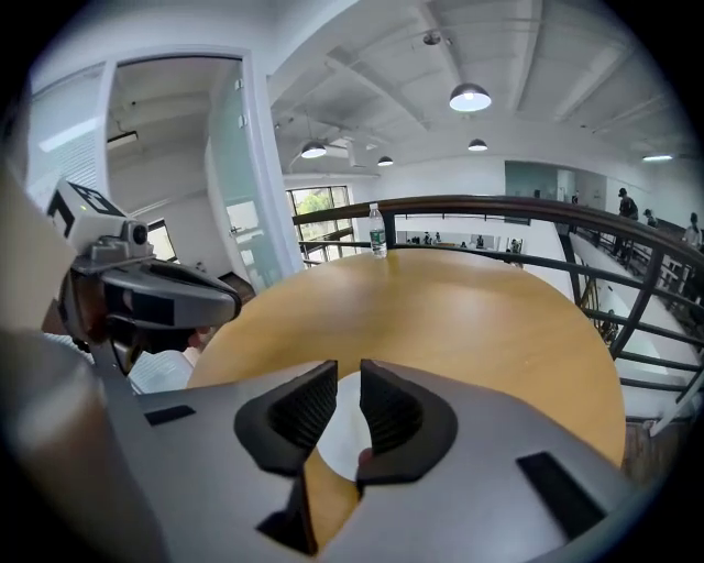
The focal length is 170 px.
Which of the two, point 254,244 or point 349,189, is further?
point 349,189

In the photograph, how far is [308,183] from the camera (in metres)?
4.829

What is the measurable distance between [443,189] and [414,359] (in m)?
6.985

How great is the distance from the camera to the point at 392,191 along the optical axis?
653.3 centimetres

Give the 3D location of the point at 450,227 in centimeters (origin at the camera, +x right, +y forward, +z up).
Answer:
(358.2, 529.4, 182.3)

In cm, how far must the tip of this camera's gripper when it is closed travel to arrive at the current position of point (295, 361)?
23.3

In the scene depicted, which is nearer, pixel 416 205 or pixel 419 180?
pixel 416 205

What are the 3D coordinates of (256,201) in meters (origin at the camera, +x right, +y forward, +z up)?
(-0.691, 1.063, 0.560)

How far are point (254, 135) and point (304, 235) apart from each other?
4562 millimetres

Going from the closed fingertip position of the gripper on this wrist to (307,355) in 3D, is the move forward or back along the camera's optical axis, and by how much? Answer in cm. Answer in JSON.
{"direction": "forward", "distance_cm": 19.2}

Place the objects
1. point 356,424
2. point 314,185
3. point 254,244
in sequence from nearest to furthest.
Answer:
point 356,424 < point 254,244 < point 314,185

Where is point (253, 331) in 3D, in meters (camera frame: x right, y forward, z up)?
(-0.255, 0.388, -0.142)

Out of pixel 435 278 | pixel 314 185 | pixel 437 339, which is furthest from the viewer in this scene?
pixel 314 185

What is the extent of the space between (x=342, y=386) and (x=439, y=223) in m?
6.602

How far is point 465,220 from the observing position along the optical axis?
5.112m

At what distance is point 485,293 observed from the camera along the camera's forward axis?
36.7 cm

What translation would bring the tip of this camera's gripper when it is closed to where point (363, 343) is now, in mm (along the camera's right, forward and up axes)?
(32, 202, -75)

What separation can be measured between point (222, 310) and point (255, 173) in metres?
1.249

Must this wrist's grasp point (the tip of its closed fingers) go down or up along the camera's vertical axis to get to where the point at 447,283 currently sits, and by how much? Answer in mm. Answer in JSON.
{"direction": "up", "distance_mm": 37}

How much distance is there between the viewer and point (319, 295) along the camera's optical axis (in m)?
0.511

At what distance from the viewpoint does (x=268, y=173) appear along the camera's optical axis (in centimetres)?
97.3

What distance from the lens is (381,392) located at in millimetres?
82

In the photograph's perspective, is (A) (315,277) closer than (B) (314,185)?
Yes

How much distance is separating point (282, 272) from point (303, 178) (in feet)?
14.362

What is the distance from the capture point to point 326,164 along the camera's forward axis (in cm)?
471.7

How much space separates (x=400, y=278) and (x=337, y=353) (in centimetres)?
32.5

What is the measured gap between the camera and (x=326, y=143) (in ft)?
11.546
